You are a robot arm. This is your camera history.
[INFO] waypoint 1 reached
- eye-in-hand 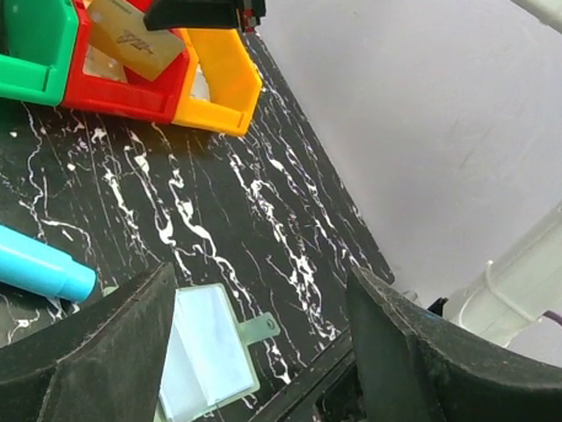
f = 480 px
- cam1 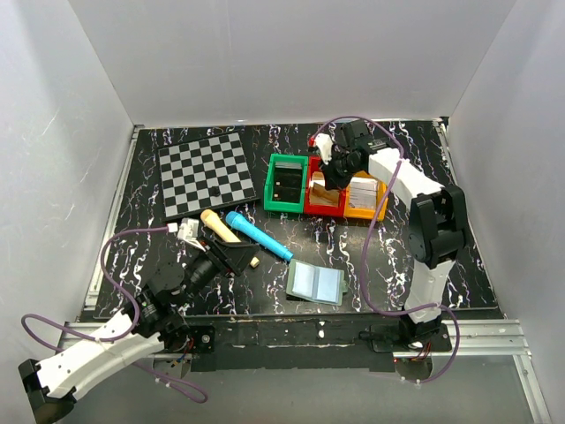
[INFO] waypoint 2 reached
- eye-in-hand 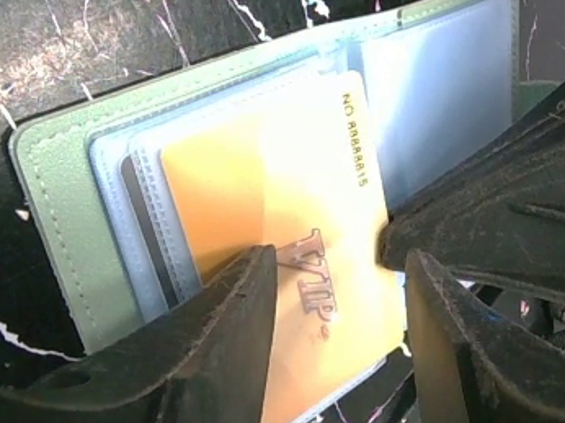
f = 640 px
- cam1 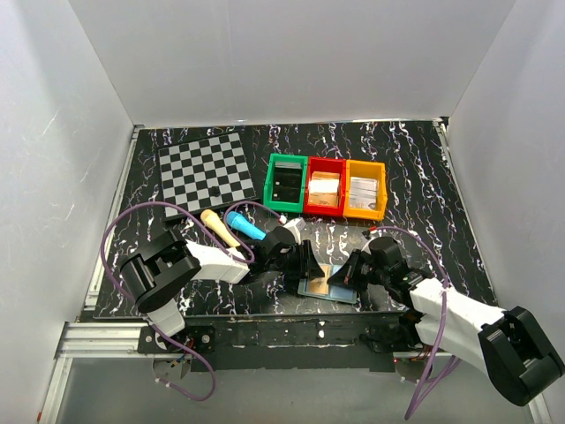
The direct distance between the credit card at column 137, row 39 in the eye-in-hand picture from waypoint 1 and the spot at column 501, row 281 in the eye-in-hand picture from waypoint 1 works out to 39.3 cm.
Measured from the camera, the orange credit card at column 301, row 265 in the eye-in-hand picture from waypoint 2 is 16.2 cm away.
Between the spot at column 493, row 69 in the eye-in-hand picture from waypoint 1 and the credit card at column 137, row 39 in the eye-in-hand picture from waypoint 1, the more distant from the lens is the spot at column 493, row 69 in the eye-in-hand picture from waypoint 1.
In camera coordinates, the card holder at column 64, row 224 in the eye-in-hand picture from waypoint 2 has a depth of 12.8 cm.
